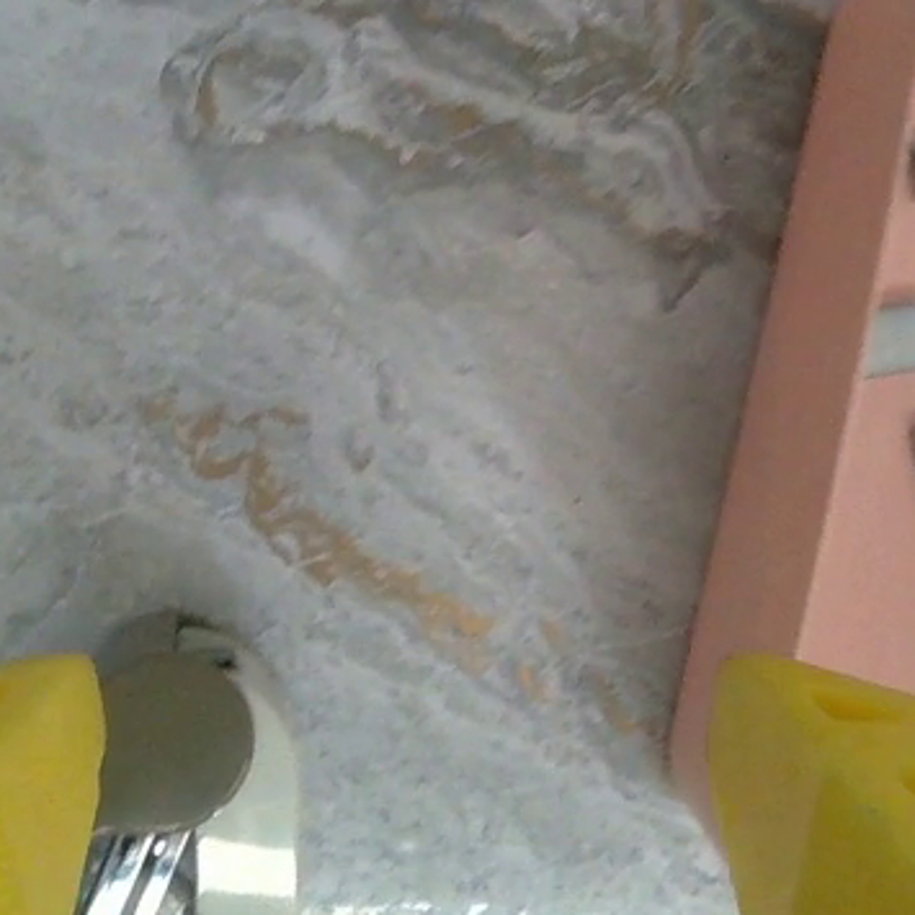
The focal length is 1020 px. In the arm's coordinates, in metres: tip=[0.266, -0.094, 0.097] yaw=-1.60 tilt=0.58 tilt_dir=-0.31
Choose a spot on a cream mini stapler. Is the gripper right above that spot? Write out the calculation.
Cream mini stapler: at (199, 808)
Where the gripper would land: (318, 585)
Offset right in the picture ≈ -0.019 m
Offset up in the picture ≈ -0.028 m
Picture right, in the arm's axes = (cos(yaw), sin(yaw)) = (cos(-1.60), sin(-1.60)) = (-0.029, -1.000)
Picture up, in the arm's axes = (-sin(yaw), cos(yaw)) = (1.000, -0.029)
Move = offset right · picture right + offset up · picture up = -0.019 · (-0.029, -1.000) + (-0.028) · (1.000, -0.029) = (-0.027, 0.020) m
Goal = tip + move = (0.266, -0.094) + (-0.027, 0.020) = (0.239, -0.074) m
Distance to move = √((-0.027)² + 0.020²) = 0.034 m
Lined up (within 0.02 m)? 0.034 ≥ 0.02, so no
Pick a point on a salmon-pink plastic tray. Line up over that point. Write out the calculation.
Salmon-pink plastic tray: at (836, 356)
Where the gripper would land: (318, 585)
Offset right in the picture ≈ 0.076 m
Offset up in the picture ≈ 0.038 m
Picture right, in the arm's axes = (cos(yaw), sin(yaw)) = (cos(-1.60), sin(-1.60)) = (-0.029, -1.000)
Picture up, in the arm's axes = (-sin(yaw), cos(yaw)) = (1.000, -0.029)
Move = offset right · picture right + offset up · picture up = 0.076 · (-0.029, -1.000) + 0.038 · (1.000, -0.029) = (0.036, -0.077) m
Goal = tip + move = (0.266, -0.094) + (0.036, -0.077) = (0.302, -0.171) m
Distance to move = √(0.036² + (-0.077)²) = 0.085 m
Lined up before the move (within 0.02 m)? 0.085 ≥ 0.02, so no
